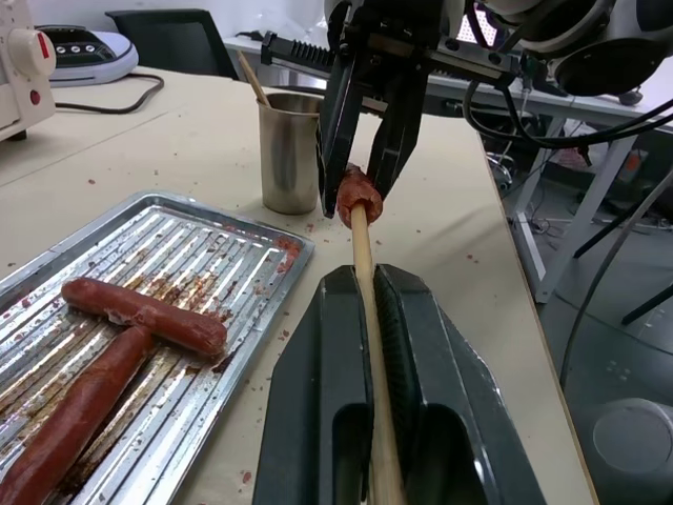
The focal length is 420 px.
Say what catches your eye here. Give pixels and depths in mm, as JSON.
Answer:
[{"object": "skewer", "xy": [363, 263], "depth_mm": 108}, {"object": "steel cup", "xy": [287, 153], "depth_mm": 327}]

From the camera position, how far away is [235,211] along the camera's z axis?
0.353 meters

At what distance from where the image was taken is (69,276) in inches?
9.93

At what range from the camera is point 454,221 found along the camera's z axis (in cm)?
37.9

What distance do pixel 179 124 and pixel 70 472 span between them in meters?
0.460

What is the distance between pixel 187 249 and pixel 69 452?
0.156m

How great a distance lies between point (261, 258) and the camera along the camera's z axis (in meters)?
0.291

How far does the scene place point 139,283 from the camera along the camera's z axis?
256 mm

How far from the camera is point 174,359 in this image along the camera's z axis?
0.212m

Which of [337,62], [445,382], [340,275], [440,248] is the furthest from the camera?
[440,248]

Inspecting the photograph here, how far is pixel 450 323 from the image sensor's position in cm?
7.3

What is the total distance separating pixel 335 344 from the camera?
2.61 inches

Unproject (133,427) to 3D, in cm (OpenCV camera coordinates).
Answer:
(-8.4, 7.4, 17.8)

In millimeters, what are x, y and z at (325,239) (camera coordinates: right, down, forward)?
(-4, -13, 329)

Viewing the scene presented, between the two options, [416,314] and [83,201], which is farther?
[83,201]

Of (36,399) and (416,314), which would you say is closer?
(416,314)

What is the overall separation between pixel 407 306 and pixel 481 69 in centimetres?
13.8
